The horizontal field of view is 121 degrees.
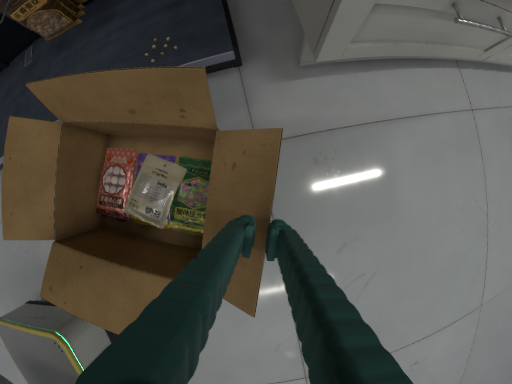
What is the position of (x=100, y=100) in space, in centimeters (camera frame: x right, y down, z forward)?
(-28.0, -16.5, 35.5)

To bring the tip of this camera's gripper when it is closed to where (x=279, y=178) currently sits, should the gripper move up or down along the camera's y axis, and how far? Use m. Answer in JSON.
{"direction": "up", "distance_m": 0.091}

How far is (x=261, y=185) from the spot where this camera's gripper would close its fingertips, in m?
0.08

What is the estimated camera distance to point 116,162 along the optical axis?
62.6 cm

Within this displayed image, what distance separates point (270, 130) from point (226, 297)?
280 millimetres

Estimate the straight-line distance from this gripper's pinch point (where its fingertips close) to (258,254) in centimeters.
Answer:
5.7

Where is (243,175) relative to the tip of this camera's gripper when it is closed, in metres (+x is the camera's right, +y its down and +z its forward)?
(-0.025, -0.081, 0.072)

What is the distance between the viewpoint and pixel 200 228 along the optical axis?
613mm

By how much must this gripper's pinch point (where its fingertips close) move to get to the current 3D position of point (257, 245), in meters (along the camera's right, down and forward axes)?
(-0.004, 0.021, 0.047)

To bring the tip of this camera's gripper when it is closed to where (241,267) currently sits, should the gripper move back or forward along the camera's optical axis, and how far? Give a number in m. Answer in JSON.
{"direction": "forward", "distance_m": 0.066}

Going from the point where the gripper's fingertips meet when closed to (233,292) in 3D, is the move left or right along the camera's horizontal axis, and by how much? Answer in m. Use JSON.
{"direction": "left", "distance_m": 0.043}

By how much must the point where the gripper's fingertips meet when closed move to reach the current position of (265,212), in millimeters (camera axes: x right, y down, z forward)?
(7, -27, 41)

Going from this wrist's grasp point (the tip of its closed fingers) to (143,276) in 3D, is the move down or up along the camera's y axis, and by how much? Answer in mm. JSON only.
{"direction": "down", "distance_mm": 114}

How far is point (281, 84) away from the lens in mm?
625

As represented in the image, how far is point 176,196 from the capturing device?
0.62 meters

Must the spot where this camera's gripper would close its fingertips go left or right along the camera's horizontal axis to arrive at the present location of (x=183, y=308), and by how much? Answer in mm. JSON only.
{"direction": "left", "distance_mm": 34}

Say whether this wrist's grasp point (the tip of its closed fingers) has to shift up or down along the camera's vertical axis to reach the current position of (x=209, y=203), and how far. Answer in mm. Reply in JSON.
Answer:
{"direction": "up", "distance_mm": 36}

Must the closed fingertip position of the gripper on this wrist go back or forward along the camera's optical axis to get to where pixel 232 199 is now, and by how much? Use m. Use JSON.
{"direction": "forward", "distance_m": 0.086}

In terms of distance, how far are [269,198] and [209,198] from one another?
13.4cm

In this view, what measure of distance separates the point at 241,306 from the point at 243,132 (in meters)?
0.28
